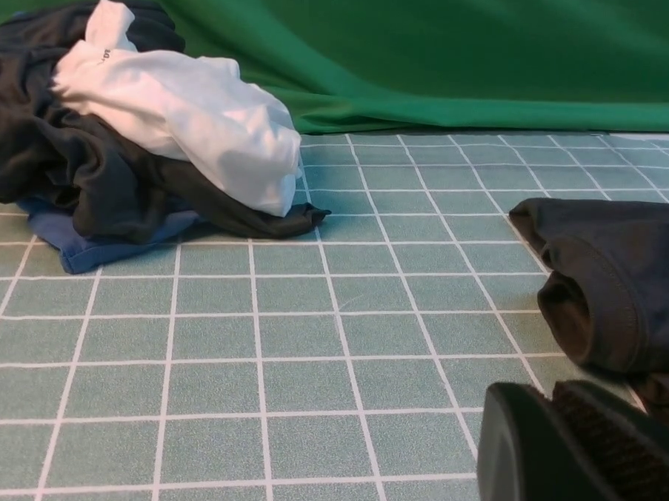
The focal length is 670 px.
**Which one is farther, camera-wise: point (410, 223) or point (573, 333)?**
point (410, 223)

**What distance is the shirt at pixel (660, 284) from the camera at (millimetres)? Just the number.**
371

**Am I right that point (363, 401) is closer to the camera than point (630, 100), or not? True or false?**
True

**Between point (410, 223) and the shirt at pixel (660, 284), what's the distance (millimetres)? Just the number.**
173

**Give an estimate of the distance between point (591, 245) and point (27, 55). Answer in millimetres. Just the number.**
363

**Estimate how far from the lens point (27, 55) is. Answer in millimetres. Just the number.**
421

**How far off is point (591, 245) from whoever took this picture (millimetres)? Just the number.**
384

